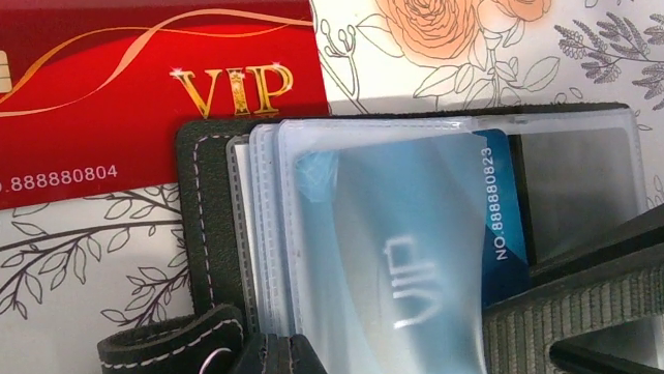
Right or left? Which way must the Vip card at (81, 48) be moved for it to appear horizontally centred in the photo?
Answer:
Right.
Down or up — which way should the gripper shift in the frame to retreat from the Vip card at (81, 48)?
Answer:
Down.
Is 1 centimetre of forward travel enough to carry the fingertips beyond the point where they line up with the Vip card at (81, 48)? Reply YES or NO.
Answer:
NO.
